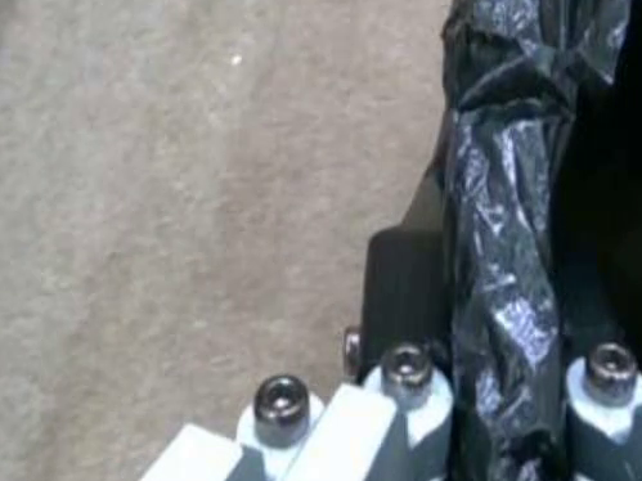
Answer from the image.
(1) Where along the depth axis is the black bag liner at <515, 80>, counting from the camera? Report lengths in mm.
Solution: 101 millimetres or so.
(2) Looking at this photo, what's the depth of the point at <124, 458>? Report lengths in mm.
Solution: Roughly 343 millimetres.
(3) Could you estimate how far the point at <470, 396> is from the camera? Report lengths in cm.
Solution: Around 9.1 centimetres.
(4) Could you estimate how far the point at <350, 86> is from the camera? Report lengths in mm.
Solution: It's about 403 millimetres away.
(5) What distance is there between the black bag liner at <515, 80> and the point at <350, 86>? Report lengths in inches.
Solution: Roughly 12.1 inches.
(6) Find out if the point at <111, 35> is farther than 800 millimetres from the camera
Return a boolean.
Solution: false
